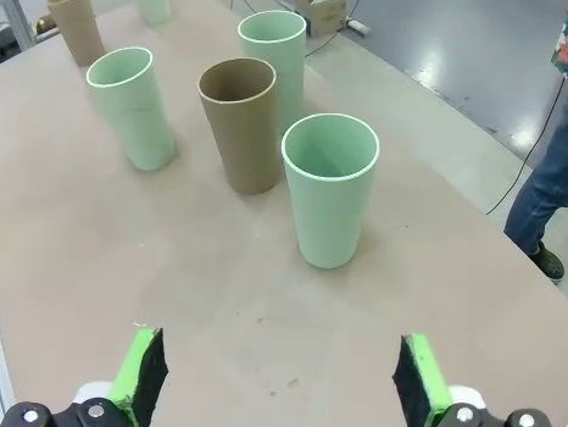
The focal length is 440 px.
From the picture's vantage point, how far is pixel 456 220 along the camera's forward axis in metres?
0.515

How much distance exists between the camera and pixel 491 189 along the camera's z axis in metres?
1.663

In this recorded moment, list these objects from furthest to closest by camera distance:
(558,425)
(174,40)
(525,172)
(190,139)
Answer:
(525,172) → (174,40) → (190,139) → (558,425)

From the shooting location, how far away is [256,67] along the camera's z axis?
48.1 cm

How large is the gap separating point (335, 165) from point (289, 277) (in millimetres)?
135

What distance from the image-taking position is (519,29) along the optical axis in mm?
2451

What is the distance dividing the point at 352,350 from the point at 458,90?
1.991 meters

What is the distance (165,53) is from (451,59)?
1.948 meters

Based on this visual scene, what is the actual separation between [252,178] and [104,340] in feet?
0.863

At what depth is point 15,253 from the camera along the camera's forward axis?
0.531m

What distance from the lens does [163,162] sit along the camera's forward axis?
1.983 ft

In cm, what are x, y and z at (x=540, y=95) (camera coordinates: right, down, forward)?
(139.7, -62.2, 202.4)

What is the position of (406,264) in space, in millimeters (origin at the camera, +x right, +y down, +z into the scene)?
(140, 58, 483)

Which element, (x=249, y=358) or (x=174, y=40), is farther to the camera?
(x=174, y=40)

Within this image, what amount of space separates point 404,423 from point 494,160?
1661 mm

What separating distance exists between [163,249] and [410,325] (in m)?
0.301

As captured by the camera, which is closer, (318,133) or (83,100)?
(318,133)

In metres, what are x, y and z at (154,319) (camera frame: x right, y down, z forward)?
(-0.144, 0.119, 0.463)

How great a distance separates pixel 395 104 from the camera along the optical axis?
6.621 ft

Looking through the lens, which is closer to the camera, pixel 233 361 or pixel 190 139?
pixel 233 361

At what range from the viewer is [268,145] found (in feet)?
1.653

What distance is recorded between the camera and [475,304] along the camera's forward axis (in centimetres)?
44.5

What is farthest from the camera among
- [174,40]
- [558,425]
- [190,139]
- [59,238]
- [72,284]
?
[174,40]
